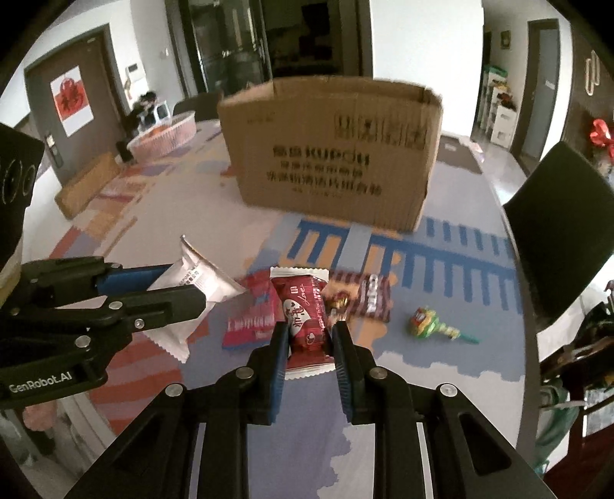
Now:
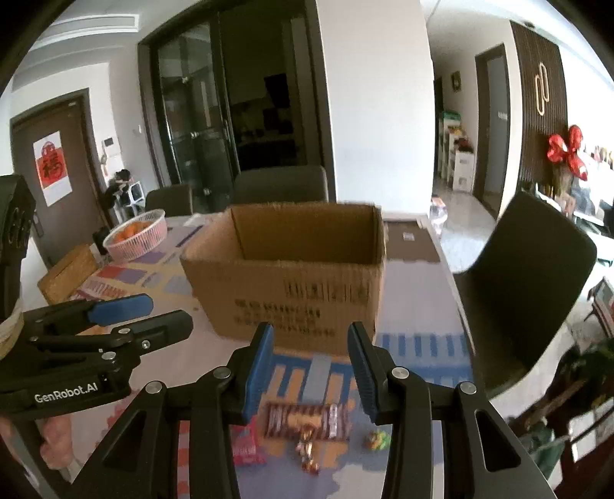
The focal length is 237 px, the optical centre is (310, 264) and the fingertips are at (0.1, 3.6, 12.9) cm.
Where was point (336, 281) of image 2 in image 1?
[393, 117]
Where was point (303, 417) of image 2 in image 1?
[338, 285]
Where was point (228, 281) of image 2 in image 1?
[270, 122]
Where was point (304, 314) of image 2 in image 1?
[351, 162]
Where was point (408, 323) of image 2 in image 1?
[453, 213]
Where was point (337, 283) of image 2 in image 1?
[394, 119]
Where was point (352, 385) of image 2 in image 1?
[394, 259]
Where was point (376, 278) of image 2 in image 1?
[435, 120]
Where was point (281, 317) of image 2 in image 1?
[323, 167]
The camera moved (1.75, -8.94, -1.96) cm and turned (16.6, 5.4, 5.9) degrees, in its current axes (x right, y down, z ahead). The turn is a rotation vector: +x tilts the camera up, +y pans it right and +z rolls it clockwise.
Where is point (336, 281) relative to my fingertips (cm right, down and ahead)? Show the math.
In image 1: (393, 117)
Lens distortion: too large to triangulate
Estimated depth ≈ 21.1 cm
Right of the camera = (x − centre x) × depth ÷ focal length = (336 − 310) × 21.1 ÷ 237 = 2.3 cm
Down from the camera = (y − centre y) × depth ÷ focal length = (281 − 264) × 21.1 ÷ 237 = 1.5 cm
From the fingertips = (right, down, depth) − fingertips = (2.3, 1.5, 21.1) − (0.1, 3.6, 12.9) = (2.2, -2.1, 8.2) cm
Would closing now pinch that exact spot? no
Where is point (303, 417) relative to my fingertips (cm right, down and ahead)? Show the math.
In image 1: (338, 285)
Lens distortion: too large to triangulate
Estimated depth ≈ 21.8 cm
Right of the camera ≈ -0.7 cm
Down from the camera ≈ 16.6 cm
From the fingertips = (right, down, depth) − fingertips = (-0.7, 16.6, 21.8) − (0.1, 3.6, 12.9) = (-0.8, 13.0, 8.9) cm
Would closing now pinch that exact spot? no
